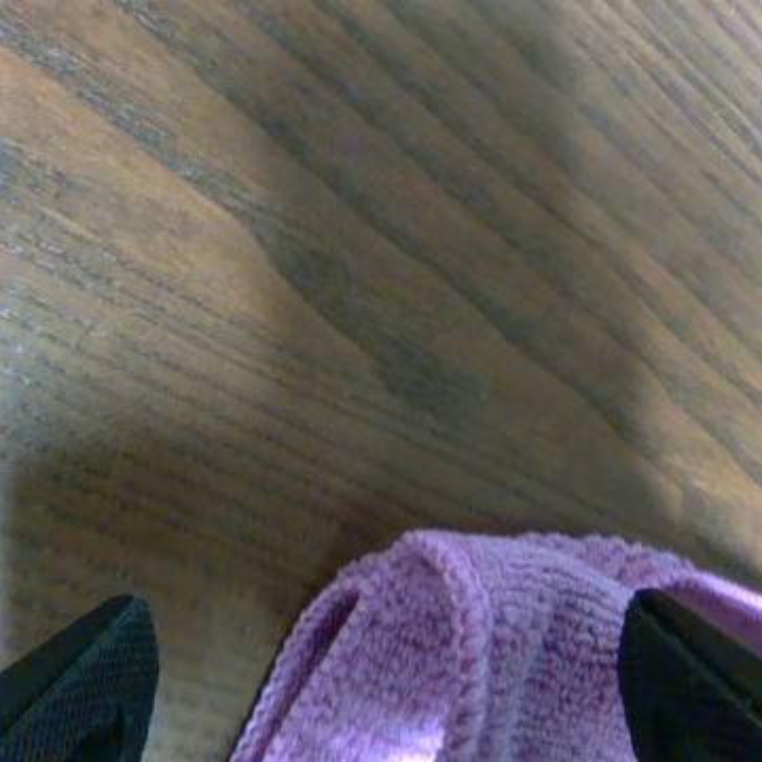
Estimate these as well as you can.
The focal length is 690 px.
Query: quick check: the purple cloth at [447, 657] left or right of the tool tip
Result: Right.
